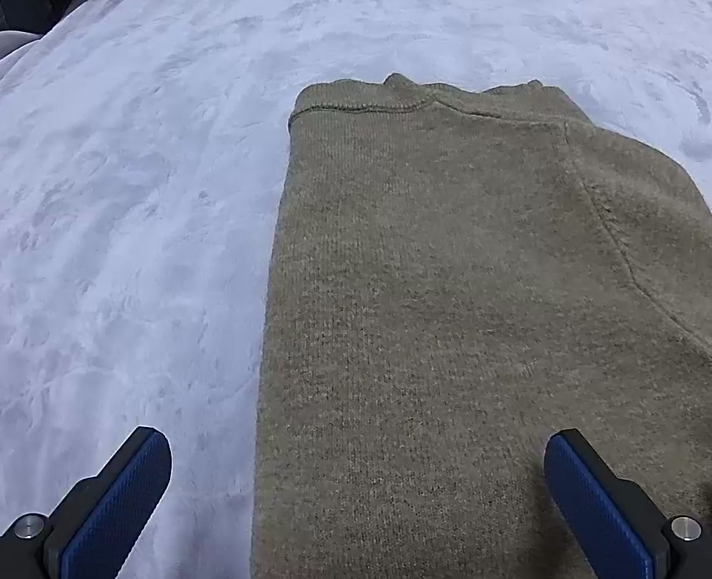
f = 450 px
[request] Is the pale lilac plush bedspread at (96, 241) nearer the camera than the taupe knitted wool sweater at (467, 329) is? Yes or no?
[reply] No
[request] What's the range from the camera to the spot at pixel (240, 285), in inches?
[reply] The spot at pixel (240, 285) sits about 8.5 inches away.
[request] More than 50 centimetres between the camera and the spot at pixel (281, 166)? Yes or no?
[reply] No
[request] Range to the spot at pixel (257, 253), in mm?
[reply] The depth is 225 millimetres.
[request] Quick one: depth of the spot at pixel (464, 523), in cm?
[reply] The depth is 12.1 centimetres.
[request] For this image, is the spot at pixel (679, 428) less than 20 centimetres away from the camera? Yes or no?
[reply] Yes
